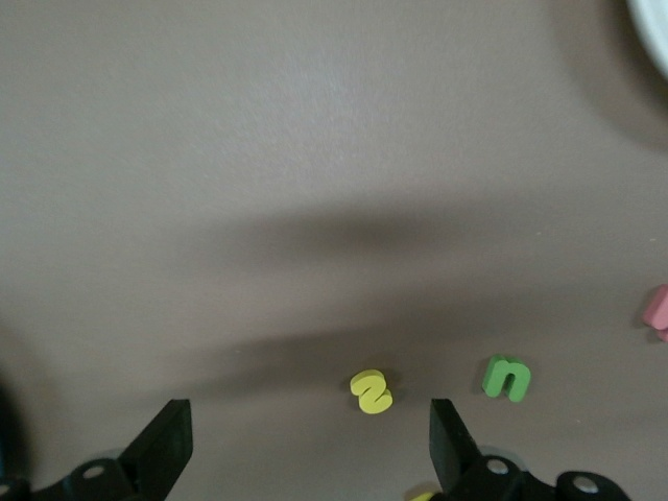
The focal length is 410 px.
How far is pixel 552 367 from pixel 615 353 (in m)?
0.038

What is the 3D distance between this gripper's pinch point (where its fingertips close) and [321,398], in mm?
83

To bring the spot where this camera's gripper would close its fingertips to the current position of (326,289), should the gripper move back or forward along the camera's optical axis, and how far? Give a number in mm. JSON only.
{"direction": "forward", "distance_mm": 66}

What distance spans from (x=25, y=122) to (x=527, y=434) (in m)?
0.338

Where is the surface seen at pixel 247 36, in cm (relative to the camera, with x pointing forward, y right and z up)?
(20.4, -4.5, 11.1)

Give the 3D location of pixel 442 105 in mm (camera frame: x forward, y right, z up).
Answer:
(212, 55, 78)

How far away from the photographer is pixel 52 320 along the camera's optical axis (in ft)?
0.761

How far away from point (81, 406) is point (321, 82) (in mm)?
235

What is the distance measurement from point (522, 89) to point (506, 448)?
0.213m

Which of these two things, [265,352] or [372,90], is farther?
[265,352]

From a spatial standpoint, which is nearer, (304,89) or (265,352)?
(304,89)

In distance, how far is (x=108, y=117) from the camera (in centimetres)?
21.1

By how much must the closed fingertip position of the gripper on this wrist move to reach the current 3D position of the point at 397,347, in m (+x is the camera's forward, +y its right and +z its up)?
(0.074, 0.046, 0.008)

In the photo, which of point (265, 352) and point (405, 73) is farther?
point (265, 352)

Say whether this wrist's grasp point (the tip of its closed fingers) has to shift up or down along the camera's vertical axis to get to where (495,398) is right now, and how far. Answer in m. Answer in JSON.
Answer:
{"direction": "down", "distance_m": 0.025}

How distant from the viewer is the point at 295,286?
0.230 m

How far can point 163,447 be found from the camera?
0.126 metres

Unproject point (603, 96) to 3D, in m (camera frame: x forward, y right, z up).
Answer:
(0.211, 0.141, 0.084)

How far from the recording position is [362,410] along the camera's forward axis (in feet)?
0.803

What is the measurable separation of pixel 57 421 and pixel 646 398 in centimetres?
36.0

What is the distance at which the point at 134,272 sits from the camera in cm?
22.7

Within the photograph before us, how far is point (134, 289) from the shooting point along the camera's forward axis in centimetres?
22.9

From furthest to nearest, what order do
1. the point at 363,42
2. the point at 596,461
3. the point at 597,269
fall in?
1. the point at 596,461
2. the point at 597,269
3. the point at 363,42

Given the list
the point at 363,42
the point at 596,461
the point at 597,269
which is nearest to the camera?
the point at 363,42

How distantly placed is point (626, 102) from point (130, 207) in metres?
0.272

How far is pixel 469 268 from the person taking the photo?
0.229 m

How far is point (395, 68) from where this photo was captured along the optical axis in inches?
8.18
